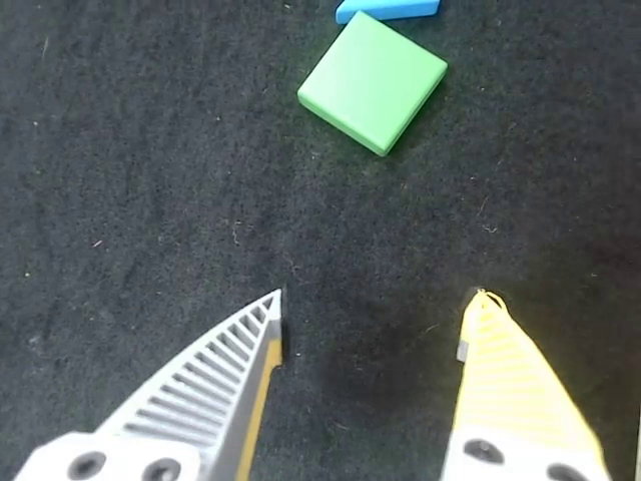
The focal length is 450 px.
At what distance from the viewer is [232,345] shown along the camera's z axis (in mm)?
107

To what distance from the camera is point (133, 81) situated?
16.7 cm

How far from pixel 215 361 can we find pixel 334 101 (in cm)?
9.1

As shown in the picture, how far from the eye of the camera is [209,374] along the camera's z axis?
0.10m

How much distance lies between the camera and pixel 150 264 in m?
0.16

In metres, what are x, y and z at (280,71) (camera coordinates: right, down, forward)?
(-0.010, -0.058, 0.160)

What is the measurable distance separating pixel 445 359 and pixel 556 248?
0.05m

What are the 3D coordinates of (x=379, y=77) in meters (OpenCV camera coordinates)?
(0.023, -0.051, 0.148)

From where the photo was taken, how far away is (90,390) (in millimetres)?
153

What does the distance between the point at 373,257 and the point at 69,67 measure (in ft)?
0.43

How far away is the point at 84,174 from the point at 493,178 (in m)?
0.14

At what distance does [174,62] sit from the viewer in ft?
0.55

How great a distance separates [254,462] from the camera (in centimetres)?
14.4

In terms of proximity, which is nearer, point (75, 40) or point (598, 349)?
point (598, 349)

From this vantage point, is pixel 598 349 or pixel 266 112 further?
pixel 266 112

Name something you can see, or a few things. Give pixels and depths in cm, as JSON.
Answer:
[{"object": "green square", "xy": [373, 81], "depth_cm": 14.8}]

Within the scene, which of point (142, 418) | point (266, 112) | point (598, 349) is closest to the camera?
point (142, 418)

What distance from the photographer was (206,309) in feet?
0.50
